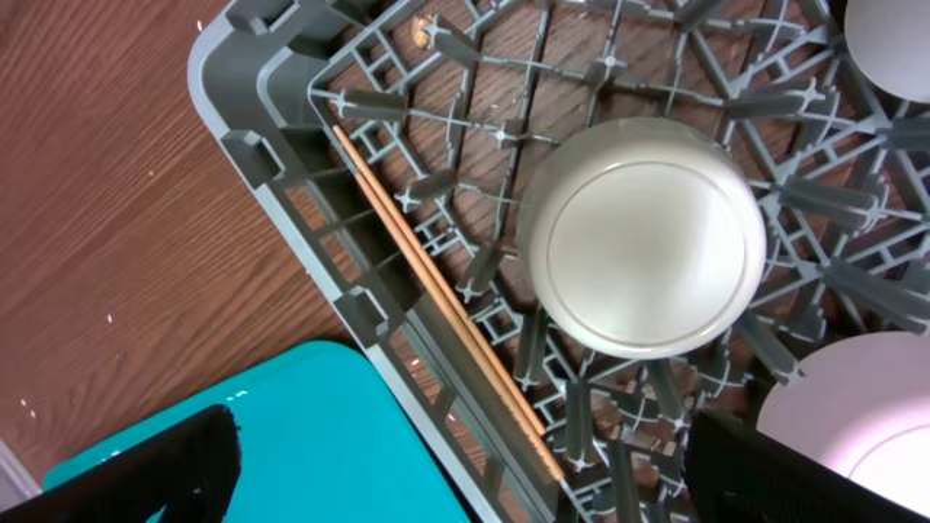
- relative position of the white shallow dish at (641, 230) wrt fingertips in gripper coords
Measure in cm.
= 7.5 right / 0.0 up / 11.4 forward
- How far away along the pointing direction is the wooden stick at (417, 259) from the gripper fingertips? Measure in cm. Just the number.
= 20.4
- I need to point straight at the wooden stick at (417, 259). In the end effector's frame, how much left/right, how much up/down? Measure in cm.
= 2.9 left / 5.5 down
